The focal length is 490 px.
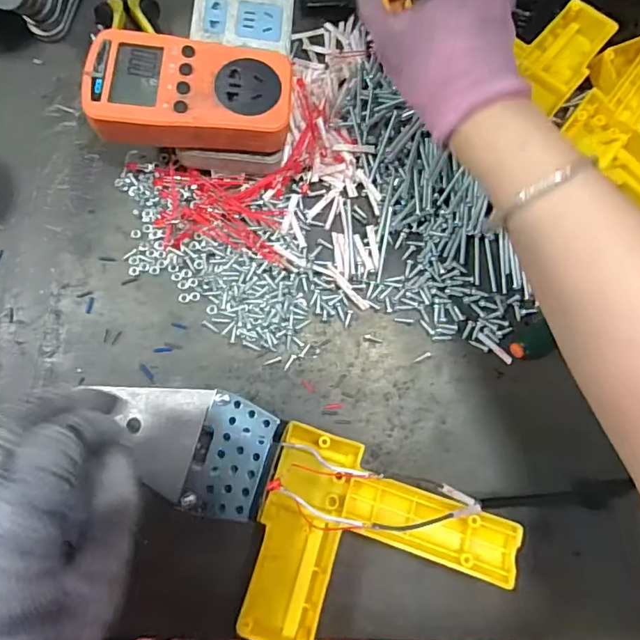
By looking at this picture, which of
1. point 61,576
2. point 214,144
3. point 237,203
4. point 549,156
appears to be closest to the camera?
point 61,576

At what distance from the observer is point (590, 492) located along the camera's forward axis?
0.35 metres

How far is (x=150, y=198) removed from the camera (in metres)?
0.35

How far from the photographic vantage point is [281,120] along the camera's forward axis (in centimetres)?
30.1

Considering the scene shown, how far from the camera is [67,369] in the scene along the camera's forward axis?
1.091 feet

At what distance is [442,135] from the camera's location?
265 millimetres

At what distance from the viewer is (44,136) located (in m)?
0.35

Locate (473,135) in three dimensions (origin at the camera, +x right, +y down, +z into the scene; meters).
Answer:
(0.080, -0.098, 0.249)

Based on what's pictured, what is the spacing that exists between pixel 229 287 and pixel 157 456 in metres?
0.12

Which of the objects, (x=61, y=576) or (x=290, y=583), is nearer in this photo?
(x=61, y=576)

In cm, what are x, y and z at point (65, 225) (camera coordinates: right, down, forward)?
(-18.6, -7.1, 34.8)

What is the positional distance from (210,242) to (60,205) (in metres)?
0.12

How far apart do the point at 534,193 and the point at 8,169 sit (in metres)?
0.36

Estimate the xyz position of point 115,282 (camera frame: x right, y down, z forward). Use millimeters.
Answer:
(-146, -30, 344)

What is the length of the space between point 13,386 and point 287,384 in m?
0.18

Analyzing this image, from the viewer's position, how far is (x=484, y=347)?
14.23 inches

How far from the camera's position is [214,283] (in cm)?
34.6

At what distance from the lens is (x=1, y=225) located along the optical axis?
34.4cm

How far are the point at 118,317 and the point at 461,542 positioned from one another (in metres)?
0.26

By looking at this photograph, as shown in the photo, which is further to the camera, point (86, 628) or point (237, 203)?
point (237, 203)

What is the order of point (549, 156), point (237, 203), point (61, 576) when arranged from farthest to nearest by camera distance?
point (237, 203)
point (549, 156)
point (61, 576)

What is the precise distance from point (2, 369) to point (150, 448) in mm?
117

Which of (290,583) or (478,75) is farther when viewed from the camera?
(290,583)
